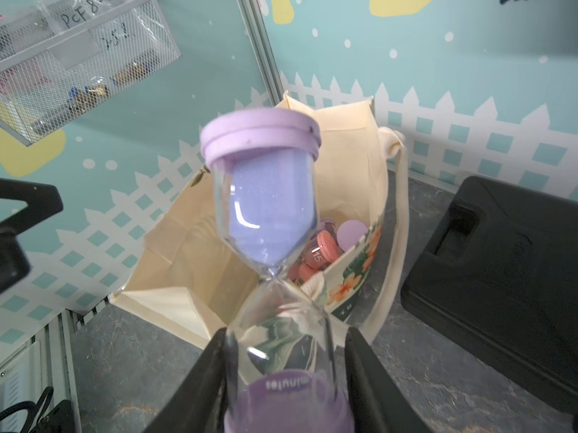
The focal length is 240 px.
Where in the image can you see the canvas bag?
[173, 285]

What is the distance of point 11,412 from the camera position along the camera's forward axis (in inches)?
14.40

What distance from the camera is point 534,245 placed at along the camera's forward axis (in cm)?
30.8

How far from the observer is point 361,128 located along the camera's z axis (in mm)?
268

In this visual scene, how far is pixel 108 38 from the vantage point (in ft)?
1.132

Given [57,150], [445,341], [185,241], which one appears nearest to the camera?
[185,241]

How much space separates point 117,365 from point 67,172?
1.164 feet

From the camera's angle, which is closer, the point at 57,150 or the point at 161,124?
the point at 57,150

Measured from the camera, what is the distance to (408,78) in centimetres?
42.6

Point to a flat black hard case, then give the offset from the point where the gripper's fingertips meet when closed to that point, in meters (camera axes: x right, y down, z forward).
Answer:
(518, 269), offset (0.282, 0.013, 0.201)

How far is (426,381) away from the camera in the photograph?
0.313 meters

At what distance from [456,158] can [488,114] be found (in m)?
0.097

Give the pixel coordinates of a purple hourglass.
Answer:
(264, 210)

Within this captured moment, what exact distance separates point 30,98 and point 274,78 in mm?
515

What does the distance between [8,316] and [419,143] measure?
0.908 metres

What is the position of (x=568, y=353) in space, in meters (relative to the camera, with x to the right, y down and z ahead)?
(0.280, 0.128, 0.244)

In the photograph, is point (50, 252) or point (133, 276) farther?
point (50, 252)

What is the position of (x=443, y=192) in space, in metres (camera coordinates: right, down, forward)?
(0.301, -0.045, 0.469)

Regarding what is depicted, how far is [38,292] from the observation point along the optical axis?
20.53 inches

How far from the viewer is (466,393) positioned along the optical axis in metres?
0.296
